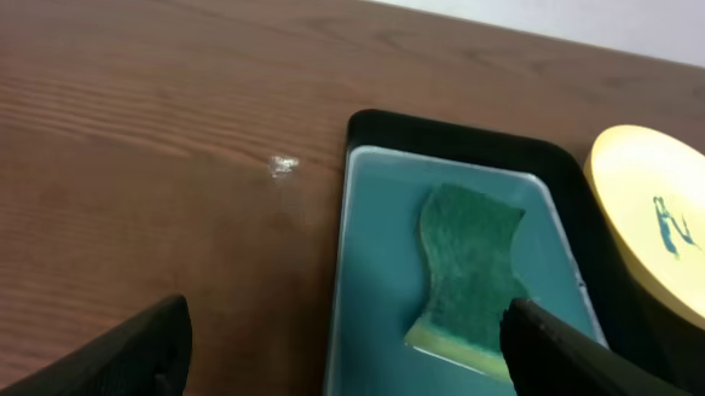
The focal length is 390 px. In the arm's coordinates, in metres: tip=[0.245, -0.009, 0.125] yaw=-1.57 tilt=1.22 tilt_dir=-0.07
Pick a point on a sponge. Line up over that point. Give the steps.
Sponge: pixel (472, 262)
Where the gripper would land: below the image
Gap right in the image ≈ 0.098 m
Gap up in the image ≈ 0.089 m
Image right, in the arm's axes = (cos(yaw), sin(yaw)) = (cos(-1.57), sin(-1.57)) = (0.001, -1.000)
Image up, in the arm's axes = (-sin(yaw), cos(yaw)) = (1.000, 0.001)
Move = gap right * image right + gap up * image up = 0.098 * (0.001, -1.000) + 0.089 * (1.000, 0.001) = (0.089, -0.098) m
New position = tip + move = (0.245, -0.009) + (0.089, -0.098) = (0.334, -0.107) m
Distance to move = sqrt(0.089^2 + (-0.098)^2) = 0.132 m
Already lined up (within 0.02 m)? 0.132 >= 0.02, so no
